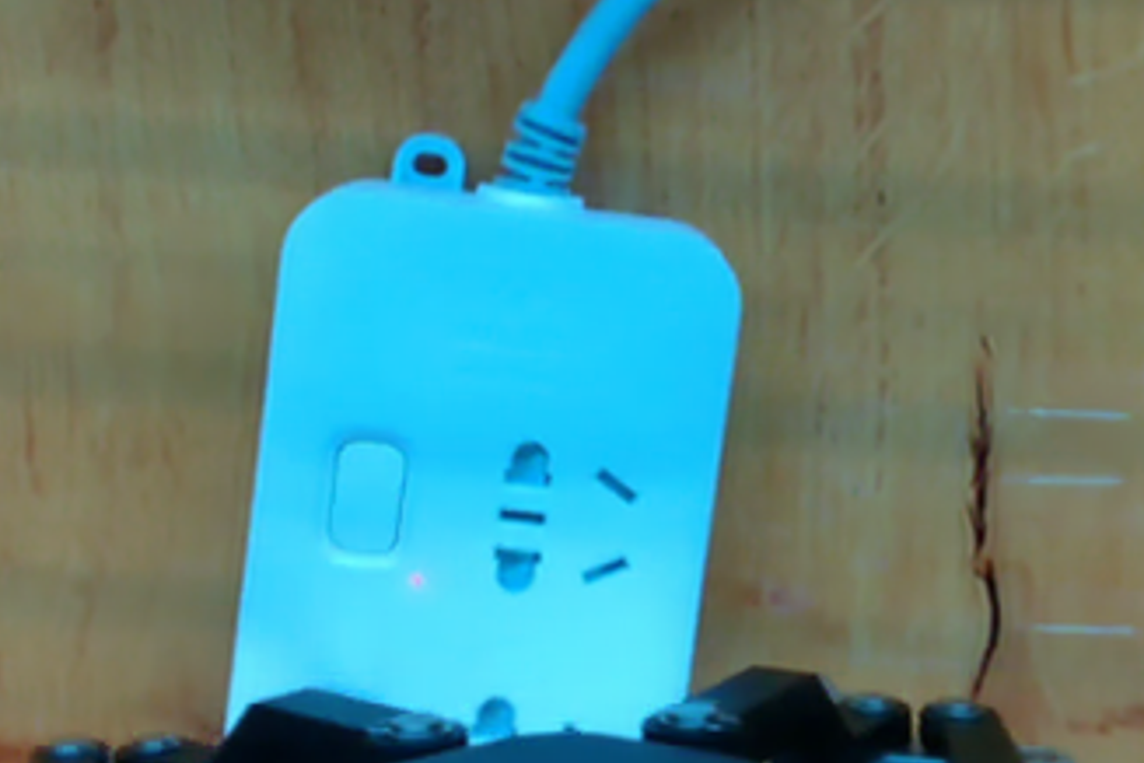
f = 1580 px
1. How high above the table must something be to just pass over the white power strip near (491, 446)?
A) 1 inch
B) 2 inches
A)
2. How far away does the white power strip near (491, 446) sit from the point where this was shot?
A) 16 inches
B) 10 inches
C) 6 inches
B)
